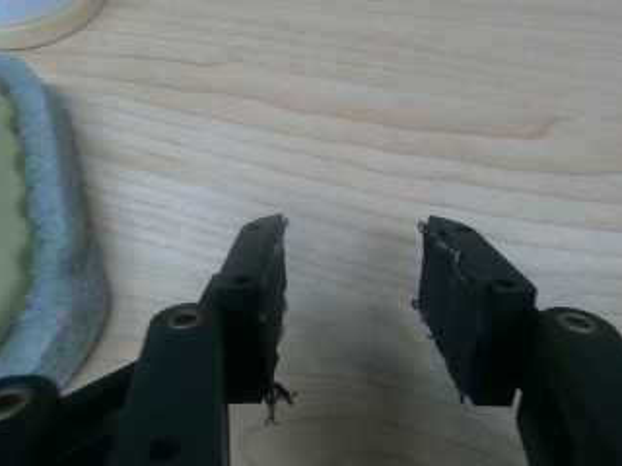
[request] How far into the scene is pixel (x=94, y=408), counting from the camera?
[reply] 63 millimeters
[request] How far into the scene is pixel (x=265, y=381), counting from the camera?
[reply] 77 millimeters
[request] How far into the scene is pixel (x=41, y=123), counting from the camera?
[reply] 135 millimeters
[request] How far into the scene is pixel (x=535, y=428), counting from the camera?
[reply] 66 millimeters
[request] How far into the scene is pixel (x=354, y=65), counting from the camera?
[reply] 171 millimeters
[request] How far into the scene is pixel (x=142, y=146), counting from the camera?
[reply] 155 millimeters
